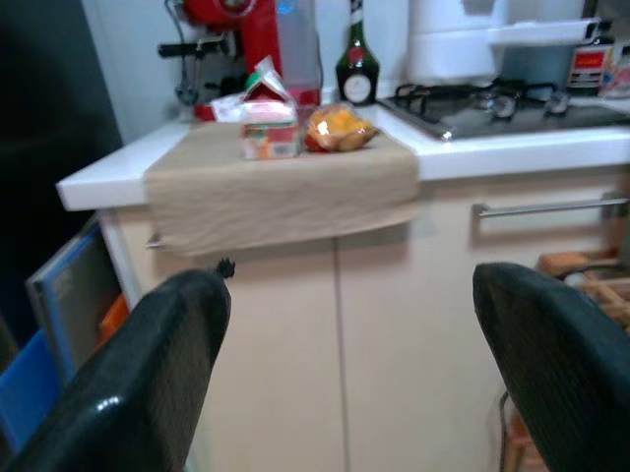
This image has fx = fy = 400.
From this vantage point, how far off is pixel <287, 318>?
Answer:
roughly 592 mm
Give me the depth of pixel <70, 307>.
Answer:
roughly 472 mm
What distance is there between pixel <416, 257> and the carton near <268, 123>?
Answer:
roughly 270 mm
